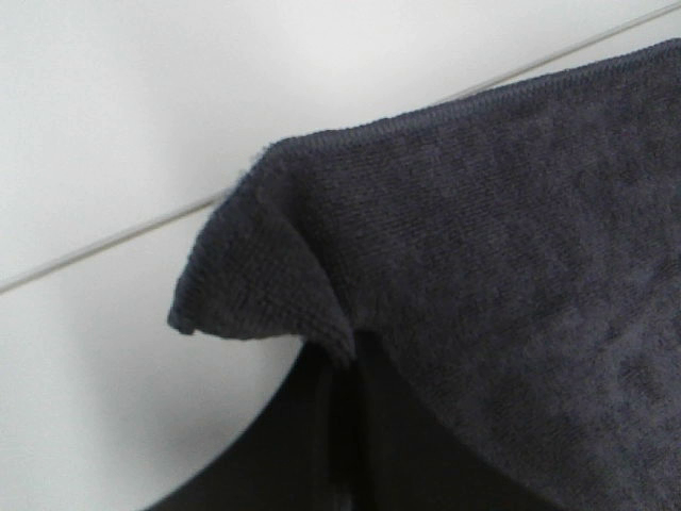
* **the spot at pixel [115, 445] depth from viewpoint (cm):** 19.3
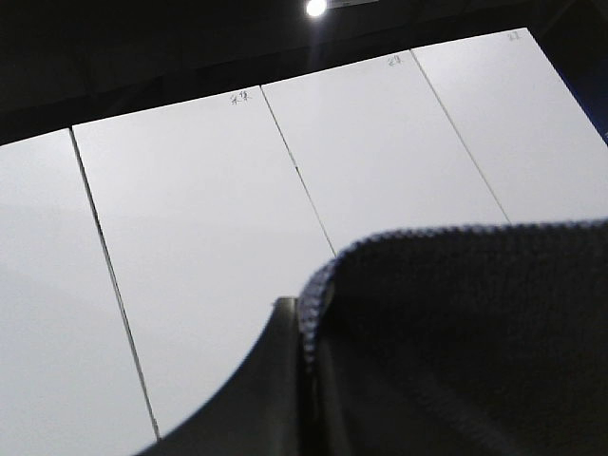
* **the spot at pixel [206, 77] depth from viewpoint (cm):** 290.9
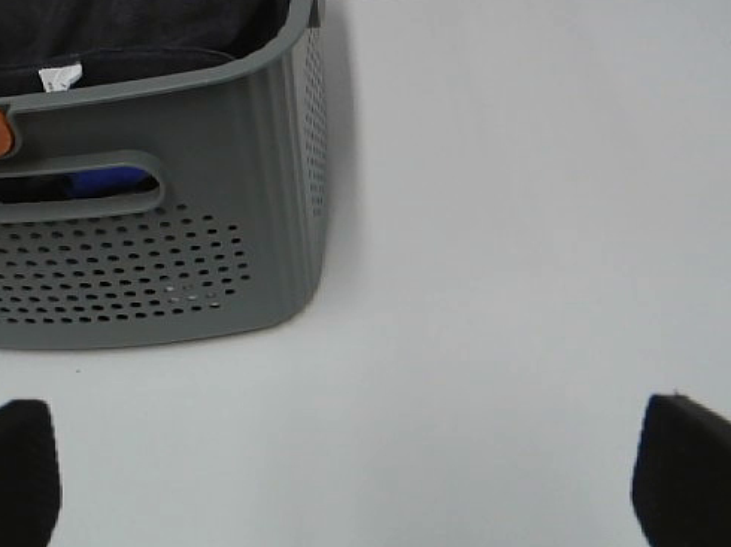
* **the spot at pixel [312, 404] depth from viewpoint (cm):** 41.1
